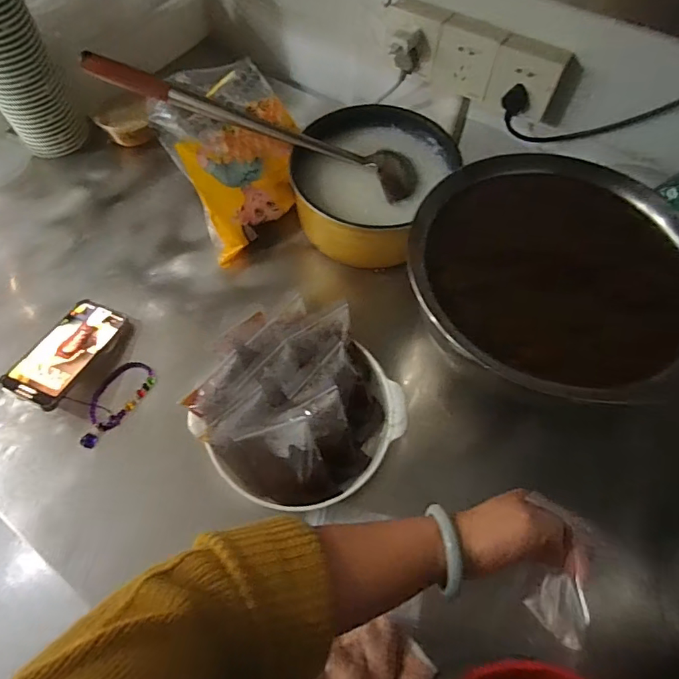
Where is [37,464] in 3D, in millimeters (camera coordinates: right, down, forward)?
(-354, 147, 552)

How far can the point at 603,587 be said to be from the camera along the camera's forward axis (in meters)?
0.642

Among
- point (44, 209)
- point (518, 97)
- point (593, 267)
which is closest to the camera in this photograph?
point (593, 267)

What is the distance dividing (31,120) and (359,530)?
0.799 metres

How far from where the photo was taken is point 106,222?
747 millimetres

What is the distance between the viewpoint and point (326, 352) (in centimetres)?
57.2

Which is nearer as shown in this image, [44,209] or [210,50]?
[44,209]

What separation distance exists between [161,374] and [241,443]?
161 millimetres

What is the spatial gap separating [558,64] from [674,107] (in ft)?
0.480

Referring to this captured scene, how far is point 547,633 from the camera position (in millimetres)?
374

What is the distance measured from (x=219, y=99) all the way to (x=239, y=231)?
175mm

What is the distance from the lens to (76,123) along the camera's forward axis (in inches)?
30.51

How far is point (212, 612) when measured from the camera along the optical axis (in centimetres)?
27.2

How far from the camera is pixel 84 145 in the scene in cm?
80.2

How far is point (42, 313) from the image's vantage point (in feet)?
2.187

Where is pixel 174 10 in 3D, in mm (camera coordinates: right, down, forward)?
(-306, -610, 854)

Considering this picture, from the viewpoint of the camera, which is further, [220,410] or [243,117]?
[243,117]

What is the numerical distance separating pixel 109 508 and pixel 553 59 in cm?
77.0

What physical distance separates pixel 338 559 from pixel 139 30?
0.940 meters

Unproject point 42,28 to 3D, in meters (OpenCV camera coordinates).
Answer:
(-0.486, -0.508, 0.740)

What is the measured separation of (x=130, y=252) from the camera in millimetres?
717

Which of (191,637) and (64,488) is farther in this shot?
(64,488)

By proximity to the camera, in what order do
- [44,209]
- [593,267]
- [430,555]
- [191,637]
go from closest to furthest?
[191,637] → [430,555] → [593,267] → [44,209]
